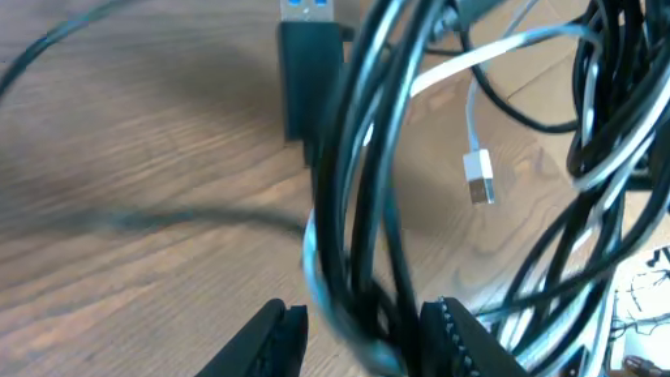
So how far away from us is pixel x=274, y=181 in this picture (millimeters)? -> Around 419 millimetres.
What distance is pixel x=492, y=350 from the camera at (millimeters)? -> Around 69 millimetres.
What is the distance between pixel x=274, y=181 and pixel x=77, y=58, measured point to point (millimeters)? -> Around 195 millimetres.
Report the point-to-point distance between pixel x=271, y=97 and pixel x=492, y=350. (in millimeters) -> Around 428 millimetres.
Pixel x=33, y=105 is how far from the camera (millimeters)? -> Around 325 millimetres.
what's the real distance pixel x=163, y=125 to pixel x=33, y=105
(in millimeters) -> Around 92 millimetres.
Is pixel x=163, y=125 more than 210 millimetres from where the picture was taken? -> Yes.
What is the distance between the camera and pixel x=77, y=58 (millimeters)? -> Around 361 millimetres.
